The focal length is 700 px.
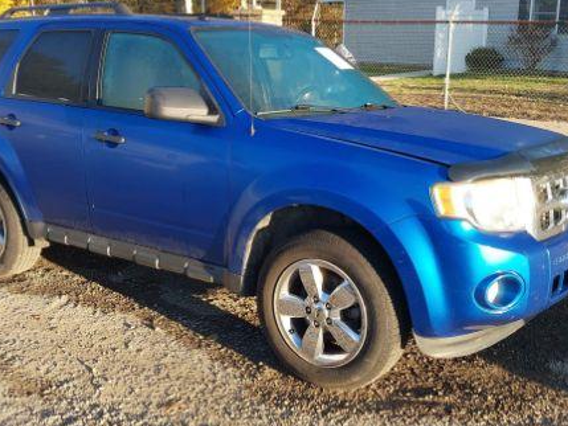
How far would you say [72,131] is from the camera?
4.34 meters

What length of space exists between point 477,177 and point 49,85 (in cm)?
294

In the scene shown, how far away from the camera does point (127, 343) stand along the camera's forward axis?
406 centimetres

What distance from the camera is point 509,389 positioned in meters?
3.51

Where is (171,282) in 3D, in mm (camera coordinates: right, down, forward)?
(-799, 493, 4996)

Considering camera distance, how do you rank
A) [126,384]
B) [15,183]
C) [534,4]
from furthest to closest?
[534,4]
[15,183]
[126,384]

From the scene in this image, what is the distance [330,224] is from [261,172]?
433 mm

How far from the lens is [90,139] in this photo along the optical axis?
13.9 ft

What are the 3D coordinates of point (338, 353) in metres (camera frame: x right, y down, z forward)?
(0.27, 0.70, 3.46)

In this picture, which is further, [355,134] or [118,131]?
[118,131]

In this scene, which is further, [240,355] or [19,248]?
[19,248]

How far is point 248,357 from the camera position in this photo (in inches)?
152

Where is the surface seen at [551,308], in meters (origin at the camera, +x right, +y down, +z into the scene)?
(1.70, 0.61, 4.43)

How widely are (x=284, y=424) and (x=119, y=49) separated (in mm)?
2459

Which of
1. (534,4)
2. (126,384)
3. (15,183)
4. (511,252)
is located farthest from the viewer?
(534,4)

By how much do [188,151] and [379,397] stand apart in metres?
1.62

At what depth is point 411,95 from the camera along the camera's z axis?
53.9 feet

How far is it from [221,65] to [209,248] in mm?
1022

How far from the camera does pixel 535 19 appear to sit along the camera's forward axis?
71.6 ft

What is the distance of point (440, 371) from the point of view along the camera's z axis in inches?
147

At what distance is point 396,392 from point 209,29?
2327 mm

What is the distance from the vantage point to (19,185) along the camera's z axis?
4.76 m

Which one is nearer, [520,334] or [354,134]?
[354,134]
